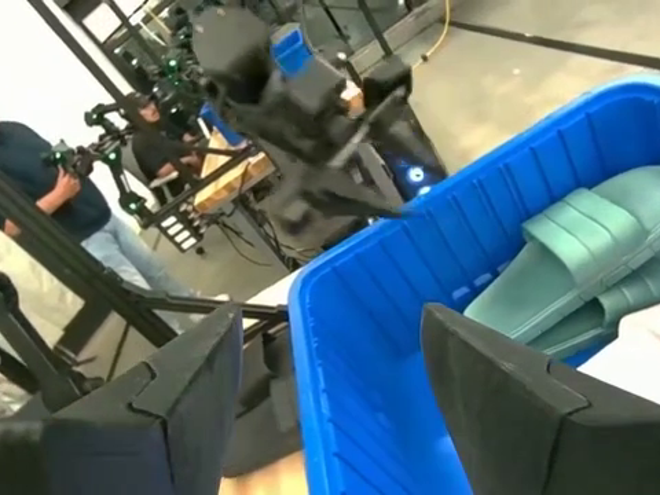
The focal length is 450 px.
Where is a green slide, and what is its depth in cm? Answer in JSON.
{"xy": [600, 233], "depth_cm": 42.8}
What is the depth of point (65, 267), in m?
0.698
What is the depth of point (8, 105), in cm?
323.1
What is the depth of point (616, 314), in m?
0.447
